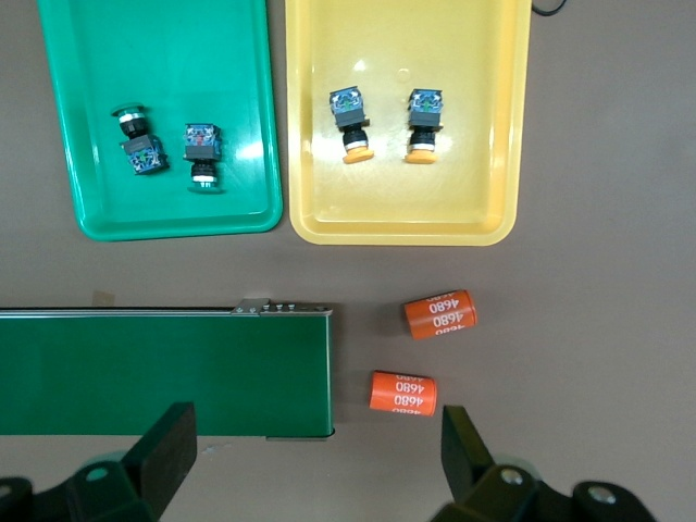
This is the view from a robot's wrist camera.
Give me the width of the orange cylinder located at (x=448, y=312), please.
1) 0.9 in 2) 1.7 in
2
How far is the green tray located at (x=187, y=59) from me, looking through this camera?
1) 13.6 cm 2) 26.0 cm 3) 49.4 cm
3
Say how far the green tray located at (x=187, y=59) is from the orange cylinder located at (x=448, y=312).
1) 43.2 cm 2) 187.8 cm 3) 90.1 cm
1
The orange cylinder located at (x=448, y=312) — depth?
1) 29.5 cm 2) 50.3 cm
2
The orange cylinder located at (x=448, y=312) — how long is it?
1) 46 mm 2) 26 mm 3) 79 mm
3
